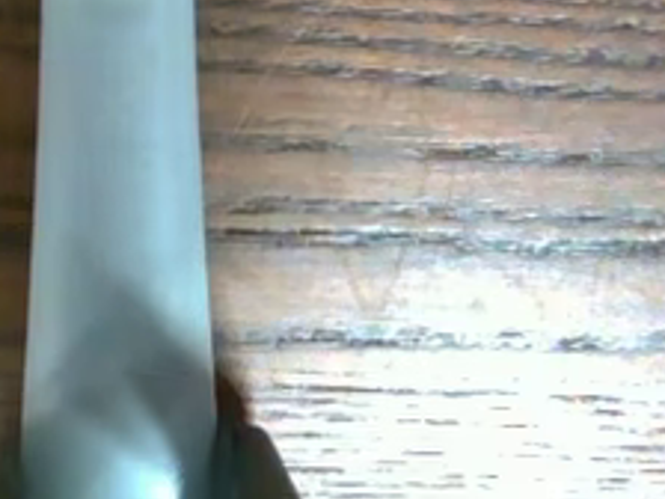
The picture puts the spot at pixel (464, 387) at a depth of 10.3 centimetres.
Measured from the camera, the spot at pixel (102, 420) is 8.5 centimetres away.
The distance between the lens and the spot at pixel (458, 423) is 10.5 centimetres.
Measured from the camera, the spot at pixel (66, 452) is 8.5 centimetres away.
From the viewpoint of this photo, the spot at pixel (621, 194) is 9.9 centimetres away.
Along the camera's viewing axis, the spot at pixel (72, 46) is 7.7 centimetres out.
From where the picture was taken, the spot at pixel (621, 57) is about 9.4 centimetres away.
